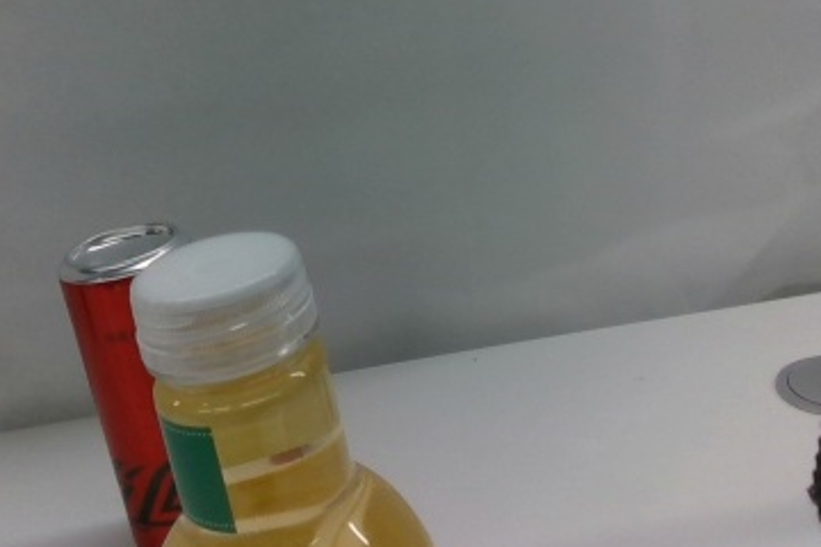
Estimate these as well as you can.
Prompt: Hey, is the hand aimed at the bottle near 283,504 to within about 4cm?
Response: nope

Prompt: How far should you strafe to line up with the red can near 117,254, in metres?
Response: left: 0.110m

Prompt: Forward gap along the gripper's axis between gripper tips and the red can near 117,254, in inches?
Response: approx. 11.7in

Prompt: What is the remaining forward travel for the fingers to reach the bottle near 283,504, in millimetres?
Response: approx. 79mm

